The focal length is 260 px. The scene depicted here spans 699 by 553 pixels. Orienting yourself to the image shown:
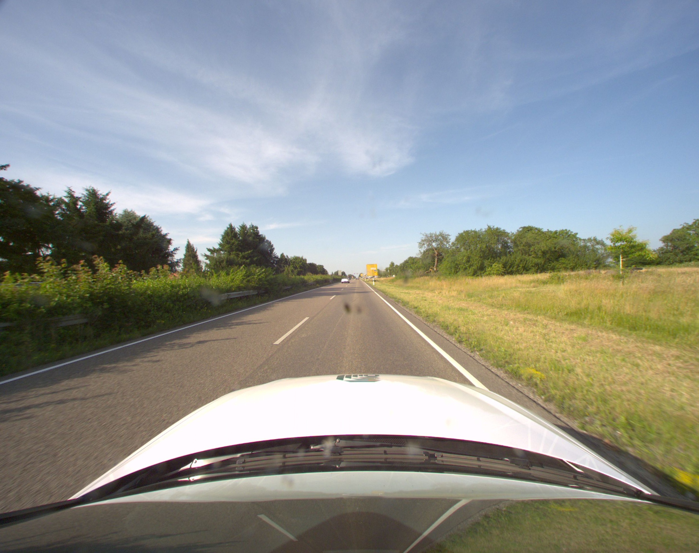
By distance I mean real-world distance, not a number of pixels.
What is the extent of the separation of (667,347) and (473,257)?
3731 centimetres

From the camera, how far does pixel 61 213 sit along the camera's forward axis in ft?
86.9

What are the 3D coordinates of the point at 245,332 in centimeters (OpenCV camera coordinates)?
(-305, 160, 736)

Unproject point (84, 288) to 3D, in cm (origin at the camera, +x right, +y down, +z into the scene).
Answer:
(-718, 35, 695)

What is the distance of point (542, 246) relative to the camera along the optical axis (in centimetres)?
4148

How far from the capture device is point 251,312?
11.8 m

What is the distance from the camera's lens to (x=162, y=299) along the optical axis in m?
8.75

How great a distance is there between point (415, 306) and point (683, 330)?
820 centimetres

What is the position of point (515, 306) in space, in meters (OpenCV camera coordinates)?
(7.00, 1.34, 11.35)

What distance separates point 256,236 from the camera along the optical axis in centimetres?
7247

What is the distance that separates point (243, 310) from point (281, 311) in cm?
218

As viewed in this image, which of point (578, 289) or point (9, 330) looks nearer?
point (9, 330)

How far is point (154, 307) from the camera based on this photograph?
8456 mm

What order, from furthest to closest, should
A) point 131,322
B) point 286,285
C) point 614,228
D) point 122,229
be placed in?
1. point 122,229
2. point 286,285
3. point 614,228
4. point 131,322

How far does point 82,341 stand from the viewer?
20.6 feet

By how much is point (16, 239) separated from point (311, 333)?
29682 millimetres

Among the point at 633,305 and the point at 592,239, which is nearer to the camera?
the point at 633,305

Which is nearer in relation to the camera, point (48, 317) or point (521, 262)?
point (48, 317)

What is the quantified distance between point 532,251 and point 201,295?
5164cm

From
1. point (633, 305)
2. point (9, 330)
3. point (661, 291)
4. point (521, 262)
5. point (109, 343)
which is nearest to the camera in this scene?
point (9, 330)

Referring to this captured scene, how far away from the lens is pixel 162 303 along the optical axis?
8925mm

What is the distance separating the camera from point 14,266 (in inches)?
789

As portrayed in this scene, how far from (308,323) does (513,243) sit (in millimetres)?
49084
